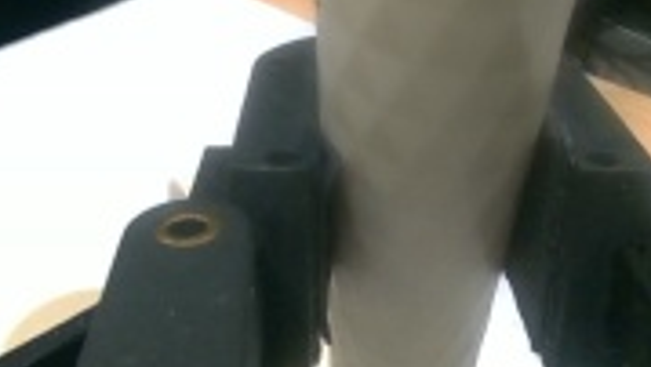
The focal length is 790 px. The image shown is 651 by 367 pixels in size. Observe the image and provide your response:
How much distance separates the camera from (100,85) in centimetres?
50.5

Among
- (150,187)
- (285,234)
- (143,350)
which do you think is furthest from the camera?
(150,187)

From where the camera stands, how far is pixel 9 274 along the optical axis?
372mm

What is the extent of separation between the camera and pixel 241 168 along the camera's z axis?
0.077m

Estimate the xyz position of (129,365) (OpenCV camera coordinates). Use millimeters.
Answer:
(-14, 13, 58)

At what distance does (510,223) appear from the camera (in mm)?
90

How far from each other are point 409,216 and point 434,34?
0.023 m

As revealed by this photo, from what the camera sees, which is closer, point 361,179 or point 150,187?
point 361,179

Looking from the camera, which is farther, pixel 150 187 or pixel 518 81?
pixel 150 187

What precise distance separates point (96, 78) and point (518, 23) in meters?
0.476

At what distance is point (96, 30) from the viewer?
0.562 metres

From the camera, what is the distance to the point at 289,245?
8.0cm

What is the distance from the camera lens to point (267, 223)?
7.9 centimetres

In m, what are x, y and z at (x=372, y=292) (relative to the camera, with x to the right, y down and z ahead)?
(0.006, 0.012, 0.094)

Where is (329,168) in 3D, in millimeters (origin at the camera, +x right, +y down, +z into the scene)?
(0, -2, 87)

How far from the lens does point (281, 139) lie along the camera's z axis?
8.2 cm

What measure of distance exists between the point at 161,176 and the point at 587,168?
0.372 metres

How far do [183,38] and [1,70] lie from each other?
0.399 feet

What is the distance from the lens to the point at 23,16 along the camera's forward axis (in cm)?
124.0

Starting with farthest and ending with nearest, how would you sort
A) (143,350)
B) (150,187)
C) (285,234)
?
(150,187)
(285,234)
(143,350)

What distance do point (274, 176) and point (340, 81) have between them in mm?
11

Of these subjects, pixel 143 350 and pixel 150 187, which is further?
pixel 150 187
